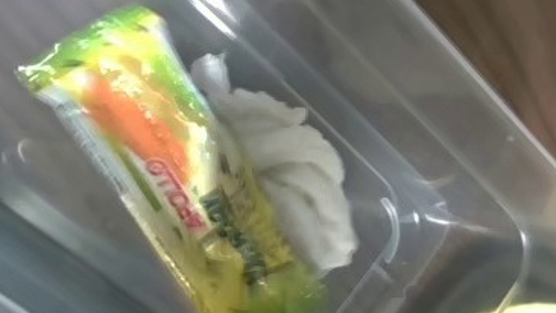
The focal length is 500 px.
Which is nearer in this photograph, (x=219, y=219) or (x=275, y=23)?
(x=219, y=219)

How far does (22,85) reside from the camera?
0.636 ft

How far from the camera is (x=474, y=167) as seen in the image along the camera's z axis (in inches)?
10.00

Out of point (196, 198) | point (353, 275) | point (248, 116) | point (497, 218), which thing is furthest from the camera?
point (497, 218)

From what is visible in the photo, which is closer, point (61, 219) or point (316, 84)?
point (61, 219)

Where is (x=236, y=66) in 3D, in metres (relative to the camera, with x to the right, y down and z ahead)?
(-0.018, -0.039, 0.219)

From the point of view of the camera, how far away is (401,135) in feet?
0.794

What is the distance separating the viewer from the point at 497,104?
258 millimetres

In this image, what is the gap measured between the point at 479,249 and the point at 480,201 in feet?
0.083

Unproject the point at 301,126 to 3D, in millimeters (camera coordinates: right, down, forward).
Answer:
(10, -13, 217)

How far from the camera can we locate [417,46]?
0.244 m

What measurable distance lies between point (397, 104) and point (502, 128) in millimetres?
63

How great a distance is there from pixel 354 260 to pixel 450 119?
8.6 cm

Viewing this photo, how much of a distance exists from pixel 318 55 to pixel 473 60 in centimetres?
8.4

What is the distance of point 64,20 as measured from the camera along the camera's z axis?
199 mm

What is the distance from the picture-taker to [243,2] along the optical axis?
220 millimetres

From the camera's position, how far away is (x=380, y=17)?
0.239 m

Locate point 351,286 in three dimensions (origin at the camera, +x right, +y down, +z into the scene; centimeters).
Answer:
(3.5, 6.2, 23.4)

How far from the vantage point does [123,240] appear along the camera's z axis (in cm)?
20.4

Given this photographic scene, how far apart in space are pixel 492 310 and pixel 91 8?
0.762 feet

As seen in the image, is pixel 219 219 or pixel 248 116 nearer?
pixel 219 219

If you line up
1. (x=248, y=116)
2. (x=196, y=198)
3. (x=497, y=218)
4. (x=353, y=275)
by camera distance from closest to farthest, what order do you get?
(x=196, y=198) → (x=248, y=116) → (x=353, y=275) → (x=497, y=218)

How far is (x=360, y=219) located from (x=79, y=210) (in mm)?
126
